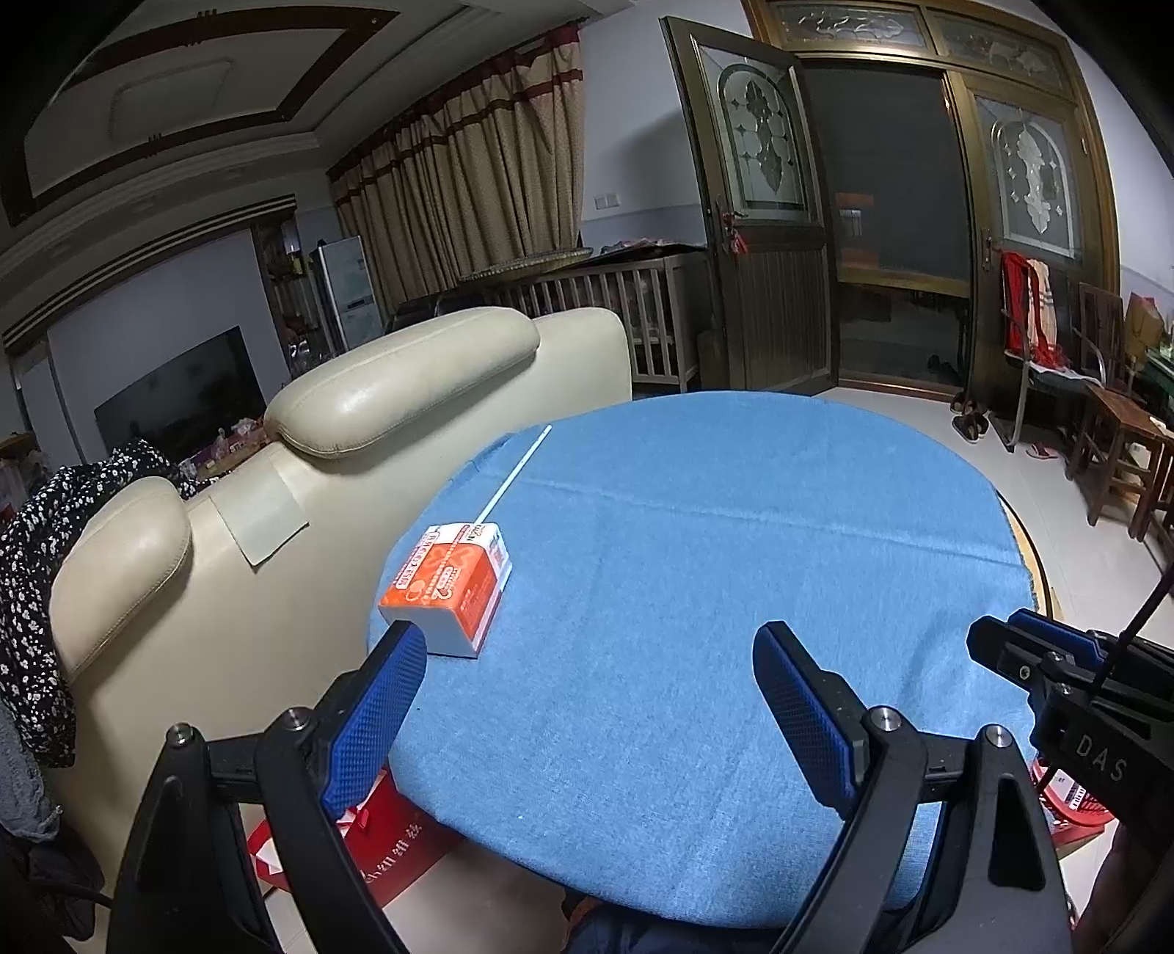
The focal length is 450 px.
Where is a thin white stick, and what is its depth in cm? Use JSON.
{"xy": [540, 439], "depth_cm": 82.8}
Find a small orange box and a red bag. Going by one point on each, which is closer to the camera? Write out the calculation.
Small orange box: pixel (450, 584), depth ≈ 39.7 cm
Red bag: pixel (393, 839), depth ≈ 57.5 cm
Depths: 39.7 < 57.5
Closer to the camera: small orange box
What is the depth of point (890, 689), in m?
0.288
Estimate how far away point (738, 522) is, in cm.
52.1
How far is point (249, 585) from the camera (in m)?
0.468
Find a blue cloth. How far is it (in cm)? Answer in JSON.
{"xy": [609, 746], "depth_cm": 31.2}
